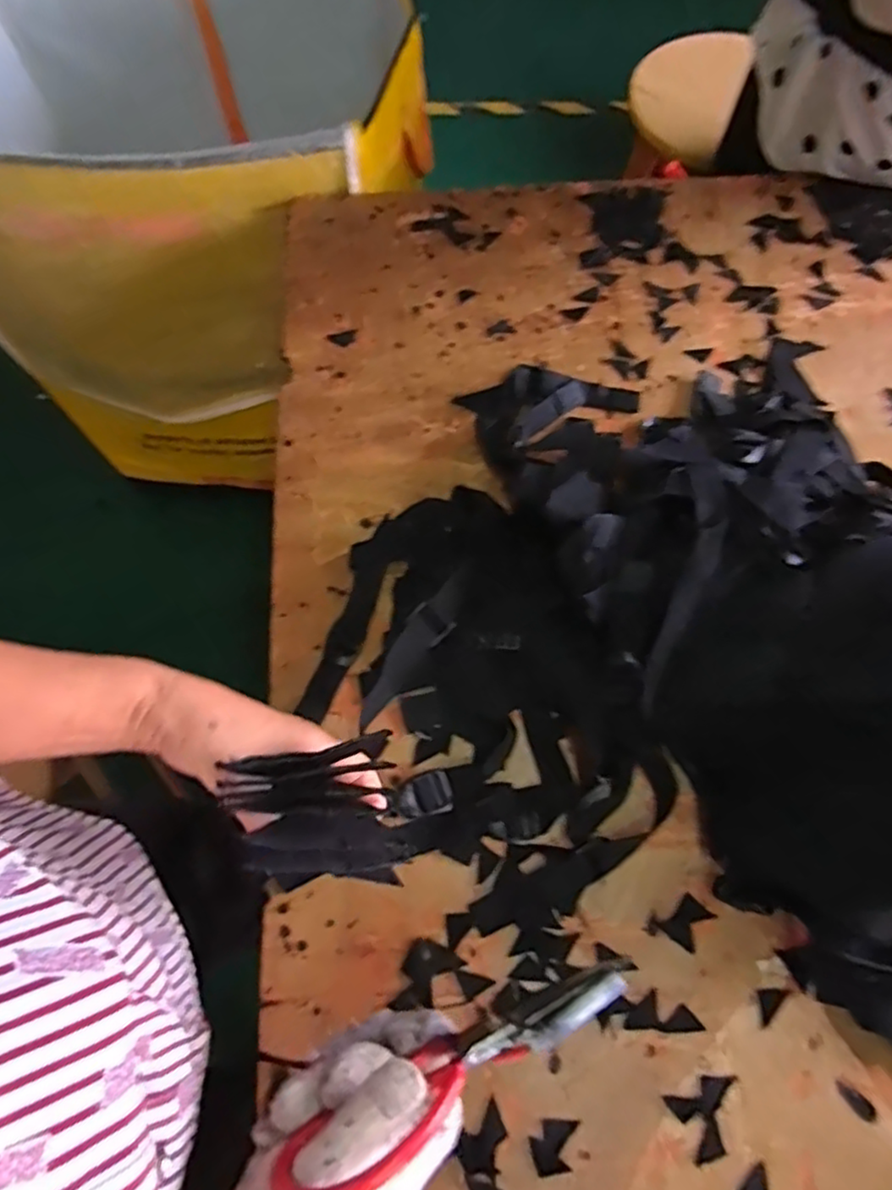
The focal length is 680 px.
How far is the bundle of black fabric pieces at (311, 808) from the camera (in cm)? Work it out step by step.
Endpoints: (221, 769), (390, 769)
Actual span ≈ 9.0 cm
Span in pixels = 390 - 221 = 169 px
Depth = focal length * actual span / span in pixels = 680 * 9.0 / 169 = 36.2 cm
